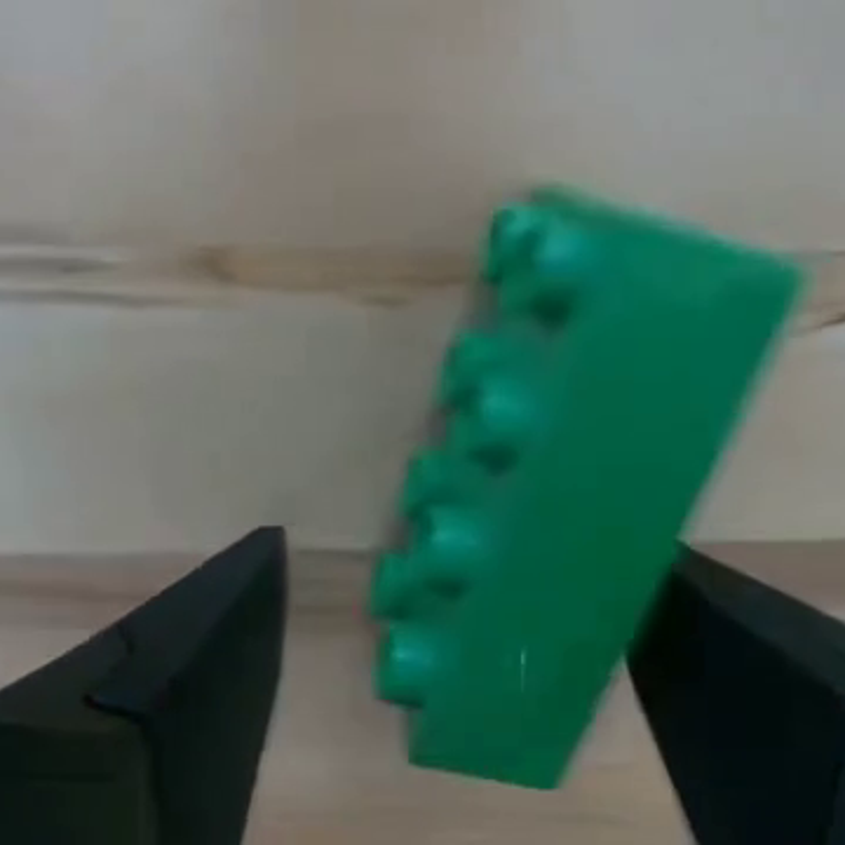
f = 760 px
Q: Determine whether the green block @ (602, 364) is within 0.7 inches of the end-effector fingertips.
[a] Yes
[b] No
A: b
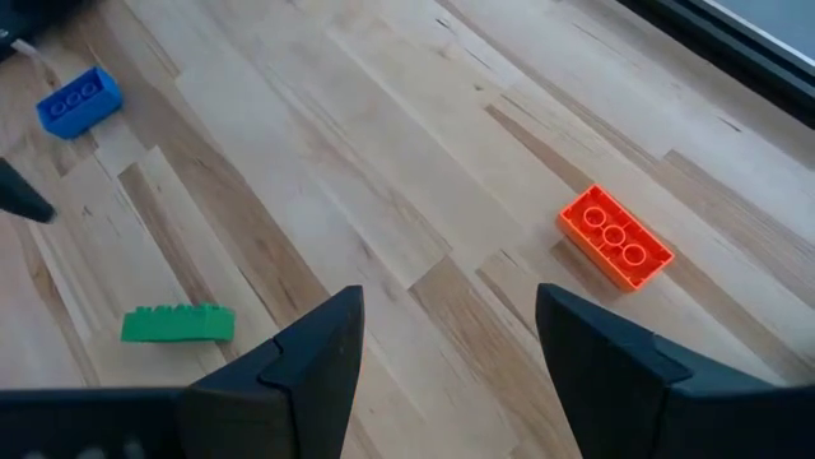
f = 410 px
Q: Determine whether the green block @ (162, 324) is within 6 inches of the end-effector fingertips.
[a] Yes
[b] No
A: b
